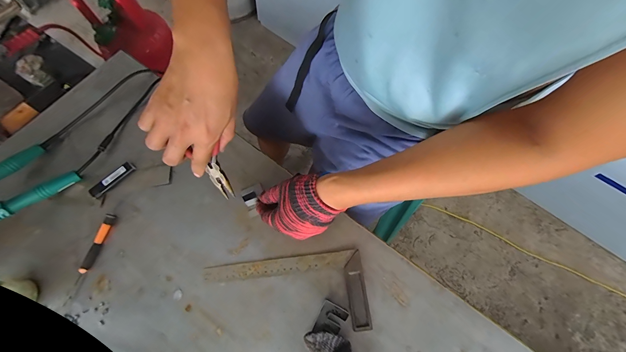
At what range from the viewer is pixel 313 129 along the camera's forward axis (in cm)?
55.5

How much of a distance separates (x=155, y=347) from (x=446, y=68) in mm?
525

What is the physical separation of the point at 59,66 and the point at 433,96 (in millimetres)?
1058

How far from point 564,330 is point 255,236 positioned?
1294 mm

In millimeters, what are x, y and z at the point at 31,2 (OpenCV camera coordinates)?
(-1817, -1121, 1721)

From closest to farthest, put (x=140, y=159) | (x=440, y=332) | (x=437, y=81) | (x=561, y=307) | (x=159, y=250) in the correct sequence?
(x=437, y=81)
(x=440, y=332)
(x=159, y=250)
(x=140, y=159)
(x=561, y=307)

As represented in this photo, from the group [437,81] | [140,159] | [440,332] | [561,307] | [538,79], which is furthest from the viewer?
[561,307]

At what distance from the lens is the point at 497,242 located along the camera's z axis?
1141 mm

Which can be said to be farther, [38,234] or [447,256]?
[447,256]

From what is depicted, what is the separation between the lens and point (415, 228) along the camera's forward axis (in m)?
1.174

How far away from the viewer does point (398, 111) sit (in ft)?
1.169

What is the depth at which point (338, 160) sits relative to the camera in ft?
1.557

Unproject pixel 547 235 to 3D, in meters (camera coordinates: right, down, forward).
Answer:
(1.000, 0.256, 1.137)

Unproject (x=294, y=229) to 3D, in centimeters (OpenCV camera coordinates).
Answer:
(-2.6, 7.4, 37.3)

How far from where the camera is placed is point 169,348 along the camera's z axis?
15.36 inches

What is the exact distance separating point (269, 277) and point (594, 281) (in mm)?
1391

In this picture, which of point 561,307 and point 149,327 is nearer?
point 149,327

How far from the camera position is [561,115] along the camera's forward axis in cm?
22.1

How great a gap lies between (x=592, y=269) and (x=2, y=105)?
6.943ft

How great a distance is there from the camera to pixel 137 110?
54.0cm

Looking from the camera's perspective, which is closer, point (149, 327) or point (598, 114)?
point (598, 114)

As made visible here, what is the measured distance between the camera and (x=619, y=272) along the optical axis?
42.95 inches

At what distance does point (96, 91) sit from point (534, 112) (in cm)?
72.5
